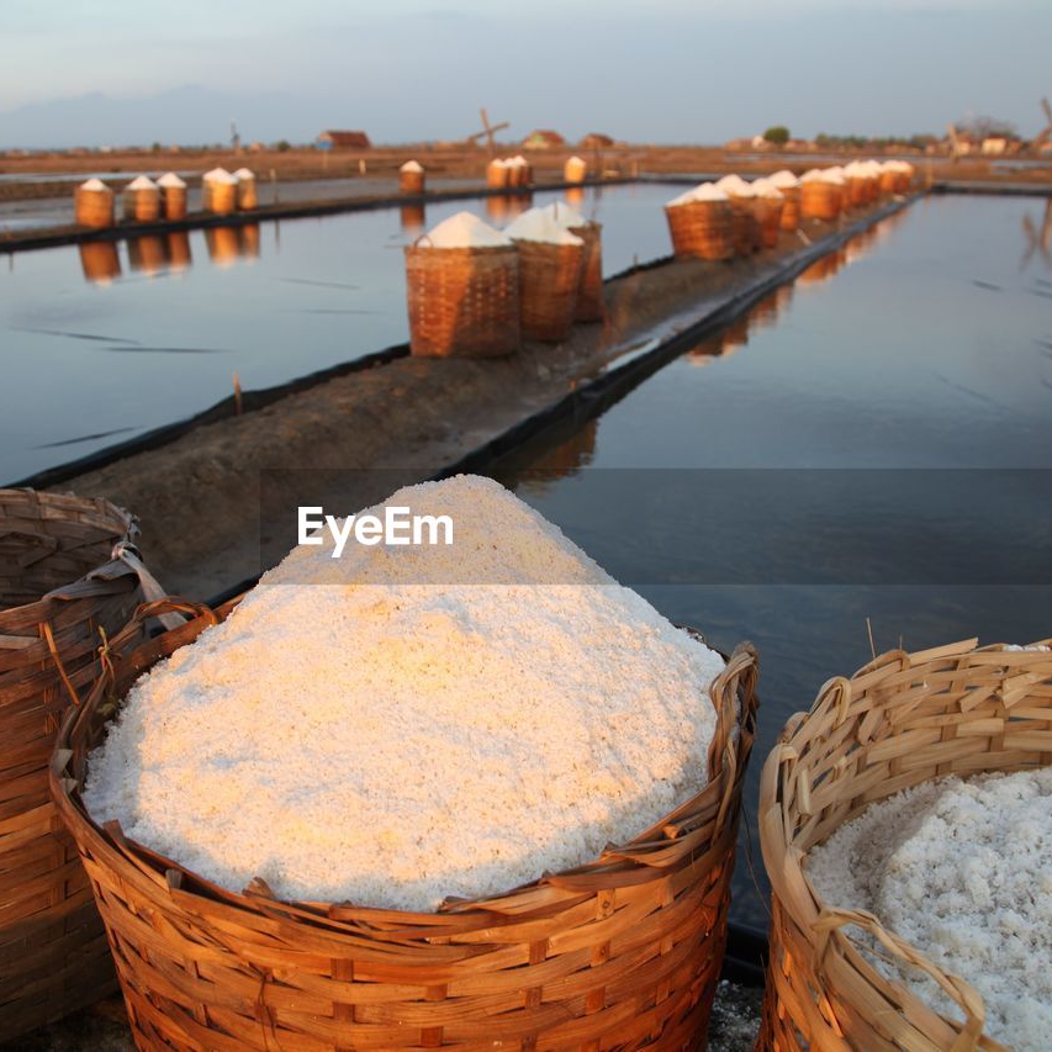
Query: Less than 100 centimetres between the lens and the basket handle at pixel (913, 960)?
Result: yes
Query: I'm trying to tell which is farther from the camera, the basket rim at pixel (479, 909) or pixel (360, 683).
Result: pixel (360, 683)
Query: Tell me the distance between the camera and pixel (336, 649). No need to be exact. Spell it out.
Result: one hundred twenty-one centimetres
Query: What's the distance from my viewpoint to pixel (554, 670)? No need to be exact. Spell it out.
Result: one hundred nineteen centimetres
Query: What's the depth of pixel (946, 846) in this frame? No need to be exact. Spell it out.
Result: one hundred seventeen centimetres
Query: What distance is there between pixel (336, 649) and the basket rim at pixel (479, 909)? No need to be exact. Spell it out.
Result: thirty-four centimetres
